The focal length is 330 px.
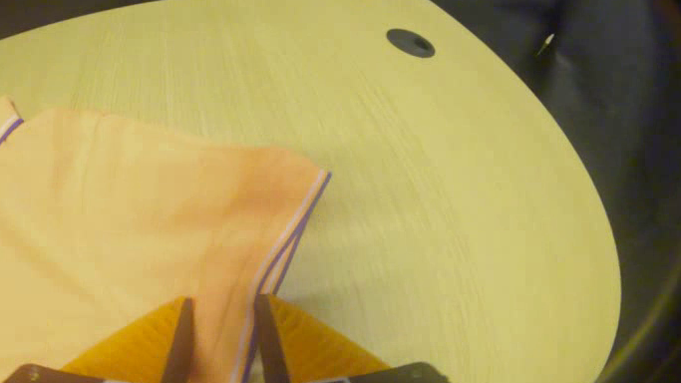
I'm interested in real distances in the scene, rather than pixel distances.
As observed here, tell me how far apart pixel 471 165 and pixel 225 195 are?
0.556 feet

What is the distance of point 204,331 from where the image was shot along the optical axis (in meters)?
0.121

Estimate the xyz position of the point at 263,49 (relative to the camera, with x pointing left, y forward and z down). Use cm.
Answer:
(5.7, 23.9, -13.5)

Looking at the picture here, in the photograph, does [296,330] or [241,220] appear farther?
[241,220]

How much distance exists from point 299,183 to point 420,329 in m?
0.110

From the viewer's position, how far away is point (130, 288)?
12.0 cm

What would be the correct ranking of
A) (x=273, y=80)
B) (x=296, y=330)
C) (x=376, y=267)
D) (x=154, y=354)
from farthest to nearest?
(x=273, y=80)
(x=376, y=267)
(x=296, y=330)
(x=154, y=354)

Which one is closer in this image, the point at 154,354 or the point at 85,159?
the point at 154,354

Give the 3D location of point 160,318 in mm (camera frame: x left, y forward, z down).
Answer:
(66, 104, 61)

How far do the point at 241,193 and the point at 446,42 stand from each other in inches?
12.32

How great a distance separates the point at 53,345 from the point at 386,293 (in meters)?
0.166

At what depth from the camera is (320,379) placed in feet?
0.262

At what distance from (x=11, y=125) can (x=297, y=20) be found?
0.935ft

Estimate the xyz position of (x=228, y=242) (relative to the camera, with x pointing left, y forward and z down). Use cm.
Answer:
(5.3, 14.6, 2.9)

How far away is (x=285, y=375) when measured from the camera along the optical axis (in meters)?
0.082

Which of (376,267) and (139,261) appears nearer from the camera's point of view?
(139,261)

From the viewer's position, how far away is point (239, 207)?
15.7cm

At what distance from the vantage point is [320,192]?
0.170 meters

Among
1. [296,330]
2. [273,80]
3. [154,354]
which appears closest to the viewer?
[154,354]

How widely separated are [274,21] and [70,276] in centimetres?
30.0

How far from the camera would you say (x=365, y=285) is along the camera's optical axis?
0.508ft

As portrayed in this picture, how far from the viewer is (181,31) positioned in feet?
0.772

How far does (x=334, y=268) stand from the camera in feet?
0.510
